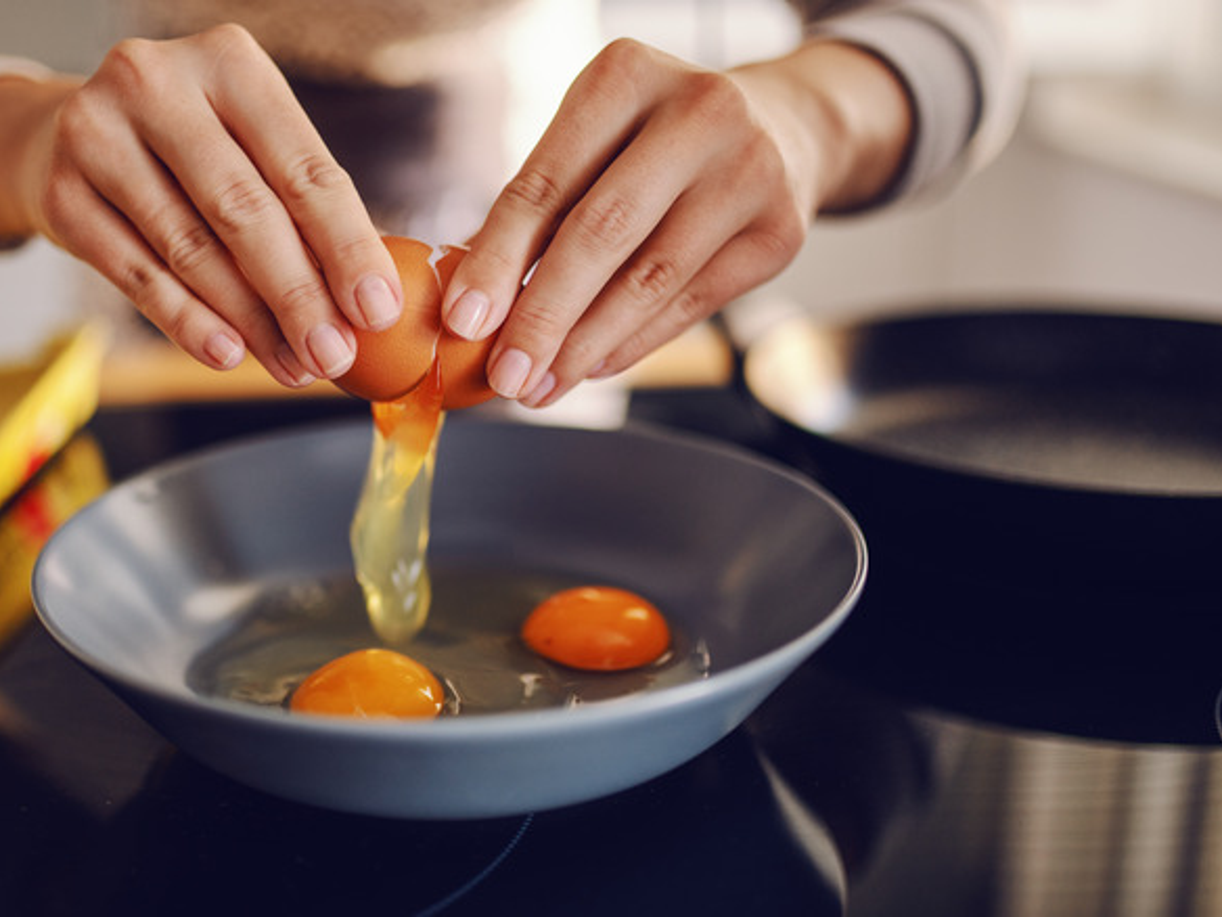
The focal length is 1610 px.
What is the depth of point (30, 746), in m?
0.40
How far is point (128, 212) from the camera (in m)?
0.43
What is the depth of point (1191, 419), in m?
0.54
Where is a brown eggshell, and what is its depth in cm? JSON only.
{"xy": [402, 338], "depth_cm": 42.1}
